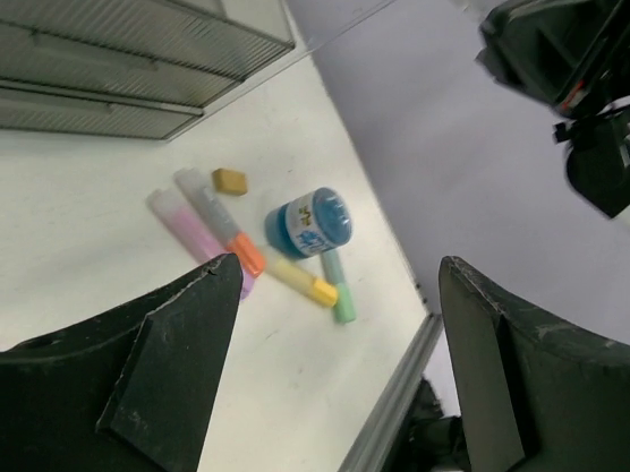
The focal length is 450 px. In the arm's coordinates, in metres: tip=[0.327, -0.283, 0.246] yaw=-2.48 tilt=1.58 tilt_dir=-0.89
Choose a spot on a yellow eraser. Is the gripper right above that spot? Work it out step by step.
Yellow eraser: at (230, 181)
Going straight down, the gripper lands at: (20, 393)
Gap right in the picture ≈ 0.084 m
Gap up in the picture ≈ 0.225 m
Picture right, in the arm's axes = (cos(yaw), sin(yaw)) = (cos(-2.48), sin(-2.48)) = (-0.789, -0.614)
Picture up, in the arm's axes = (-sin(yaw), cos(yaw)) = (0.614, -0.789)
Move = gap right · picture right + gap up · picture up = 0.084 · (-0.789, -0.614) + 0.225 · (0.614, -0.789) = (0.072, -0.229) m
Goal = tip + move = (0.327, -0.283) + (0.072, -0.229) = (0.399, -0.512) m
Distance to move = √(0.072² + (-0.229)²) = 0.240 m
Lined up (within 0.02 m)? 0.240 ≥ 0.02, so no
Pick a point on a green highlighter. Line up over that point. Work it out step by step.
Green highlighter: at (343, 309)
Going straight down, the gripper lands at: (20, 393)
Gap right in the picture ≈ 0.276 m
Gap up in the picture ≈ 0.172 m
Picture right, in the arm's axes = (cos(yaw), sin(yaw)) = (cos(-2.48), sin(-2.48)) = (-0.789, -0.614)
Picture up, in the arm's axes = (-sin(yaw), cos(yaw)) = (0.614, -0.789)
Move = gap right · picture right + gap up · picture up = 0.276 · (-0.789, -0.614) + 0.172 · (0.614, -0.789) = (-0.112, -0.305) m
Goal = tip + move = (0.327, -0.283) + (-0.112, -0.305) = (0.215, -0.588) m
Distance to move = √((-0.112)² + (-0.305)²) = 0.325 m
Lined up before moving (within 0.02 m)? 0.325 ≥ 0.02, so no
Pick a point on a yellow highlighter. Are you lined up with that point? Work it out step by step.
Yellow highlighter: at (280, 267)
Going straight down, the gripper lands at: (20, 393)
Gap right in the picture ≈ 0.173 m
Gap up in the picture ≈ 0.176 m
Picture right, in the arm's axes = (cos(yaw), sin(yaw)) = (cos(-2.48), sin(-2.48)) = (-0.789, -0.614)
Picture up, in the arm's axes = (-sin(yaw), cos(yaw)) = (0.614, -0.789)
Move = gap right · picture right + gap up · picture up = 0.173 · (-0.789, -0.614) + 0.176 · (0.614, -0.789) = (-0.028, -0.245) m
Goal = tip + move = (0.327, -0.283) + (-0.028, -0.245) = (0.299, -0.528) m
Distance to move = √((-0.028)² + (-0.245)²) = 0.247 m
Lined up (within 0.02 m)? 0.247 ≥ 0.02, so no
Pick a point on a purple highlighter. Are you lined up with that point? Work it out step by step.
Purple highlighter: at (170, 207)
Going straight down, the gripper lands at: (20, 393)
Gap right in the picture ≈ 0.038 m
Gap up in the picture ≈ 0.161 m
Picture right, in the arm's axes = (cos(yaw), sin(yaw)) = (cos(-2.48), sin(-2.48)) = (-0.789, -0.614)
Picture up, in the arm's axes = (-sin(yaw), cos(yaw)) = (0.614, -0.789)
Move = gap right · picture right + gap up · picture up = 0.038 · (-0.789, -0.614) + 0.161 · (0.614, -0.789) = (0.069, -0.150) m
Goal = tip + move = (0.327, -0.283) + (0.069, -0.150) = (0.396, -0.433) m
Distance to move = √(0.069² + (-0.150)²) = 0.165 m
Lined up (within 0.02 m)? 0.165 ≥ 0.02, so no
